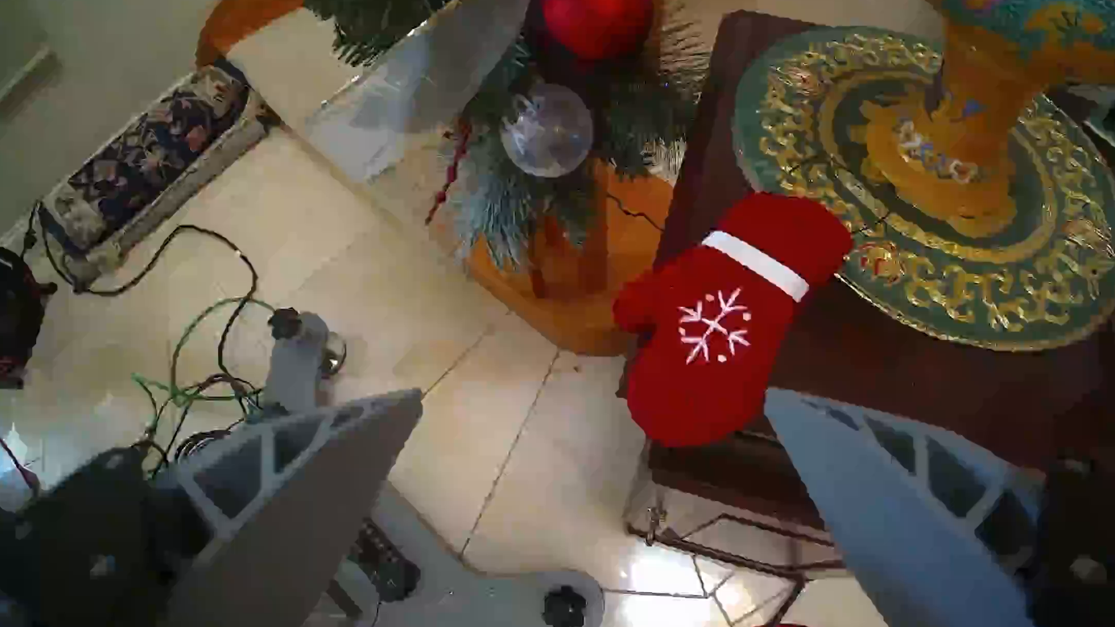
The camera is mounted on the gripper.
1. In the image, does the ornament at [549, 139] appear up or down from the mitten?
up
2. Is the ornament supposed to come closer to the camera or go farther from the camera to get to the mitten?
closer
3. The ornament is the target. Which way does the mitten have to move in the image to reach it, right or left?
left
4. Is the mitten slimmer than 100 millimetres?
yes
